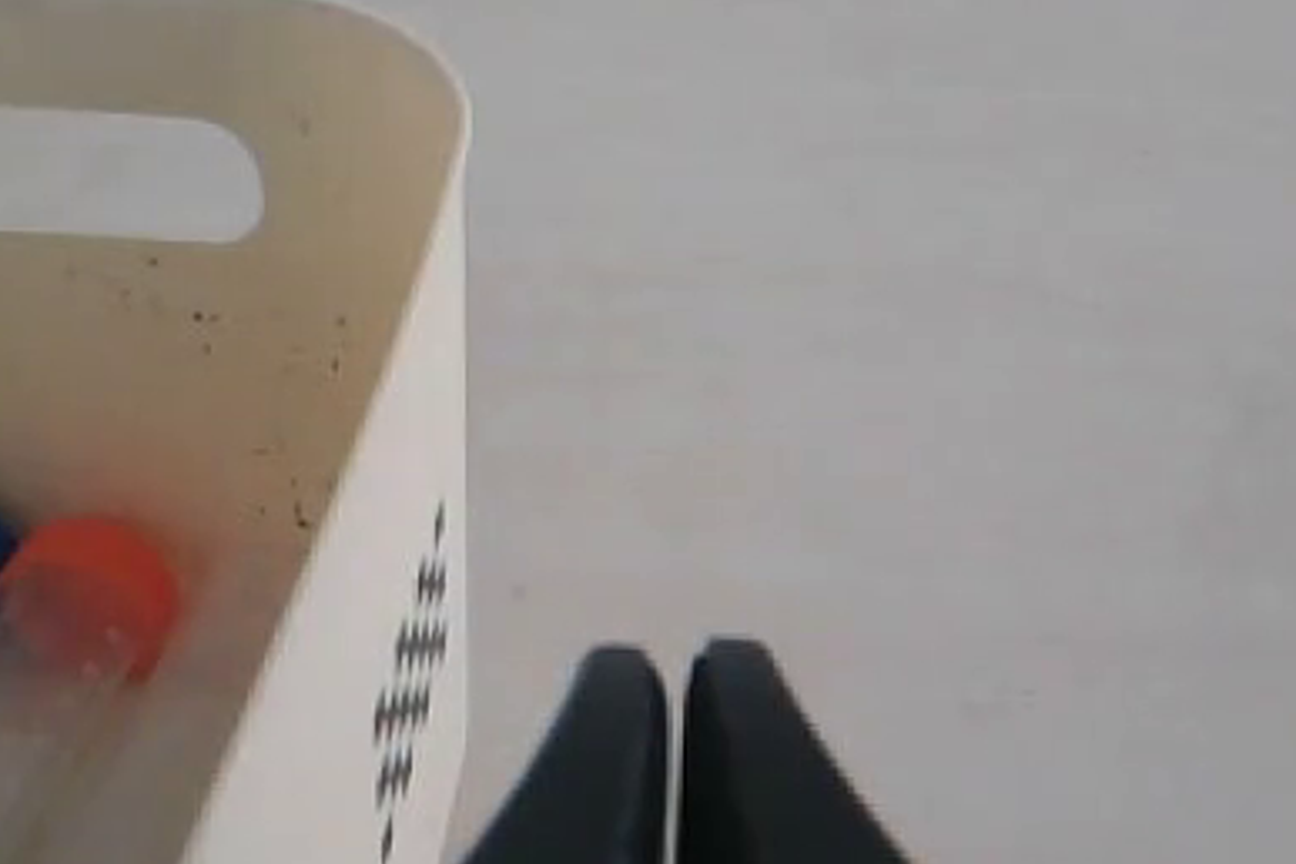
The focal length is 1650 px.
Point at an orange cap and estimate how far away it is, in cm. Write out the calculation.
Pixel: (85, 591)
Edge pixels: (13, 554), (169, 632)
Apparent span = sqrt((169 - 13)^2 + (632 - 554)^2) = 174 px
True span: about 3.4 cm
Distance from the camera = focal length * true span / apparent span = 1650 * 3.4 / 174 = 32.2 cm
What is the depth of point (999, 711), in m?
0.349
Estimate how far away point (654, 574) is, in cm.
38.0
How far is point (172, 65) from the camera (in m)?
0.296
